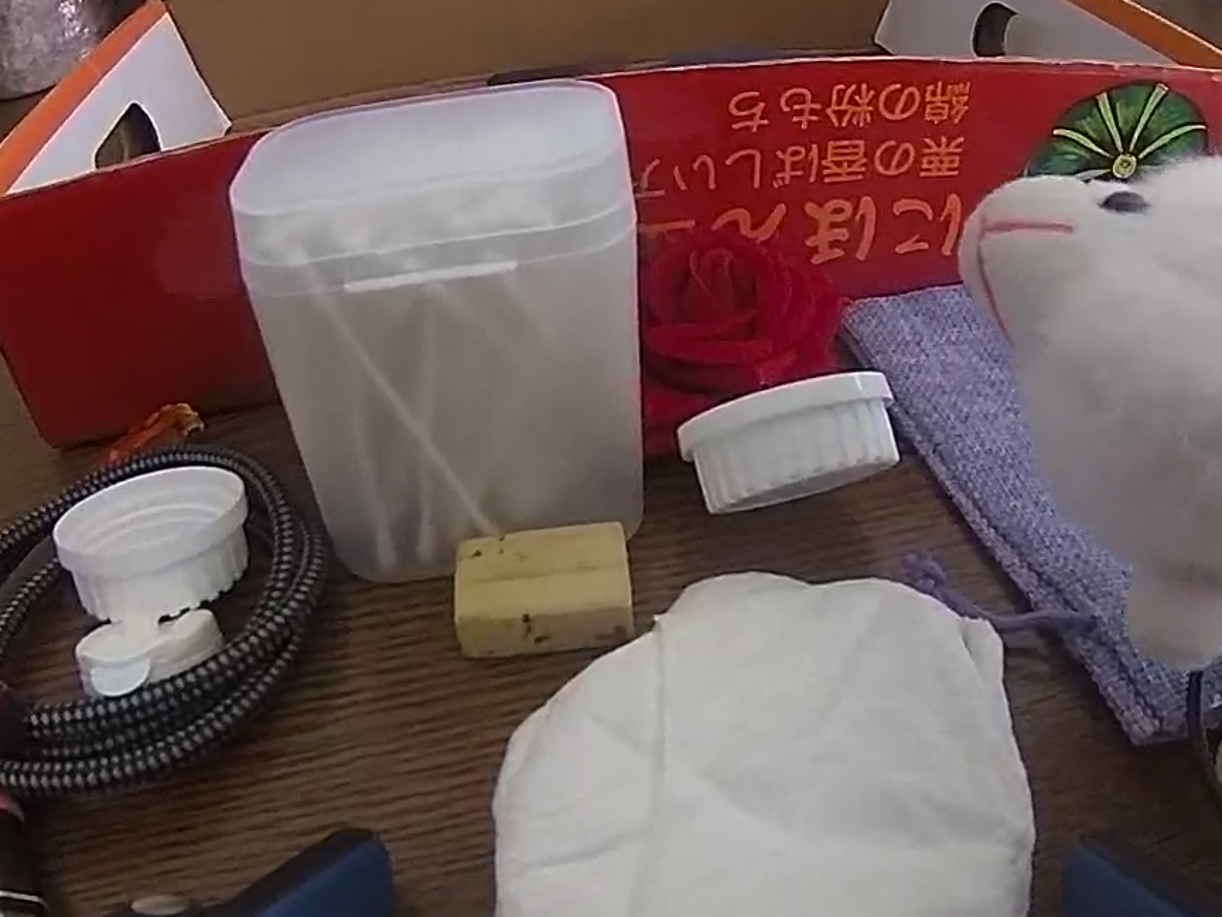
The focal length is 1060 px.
### camera frame: the location of the crumpled white tissue near 781,859 relative to the white lid near 795,435, as left/right, up/down, forward/back distances?
left: 4 millimeters / down: 62 millimeters / back: 41 millimeters

### What horizontal direction, left or right, takes the yellow block near 543,586 to the white lid near 795,435 in this picture?
right

### For reaching the white lid near 795,435, does the open red cardboard box near 129,290 go up or down in the picture?
down

### With the crumpled white tissue near 781,859 as the destination, does the open red cardboard box near 129,290 travel closer to the camera or farther from the camera?
closer

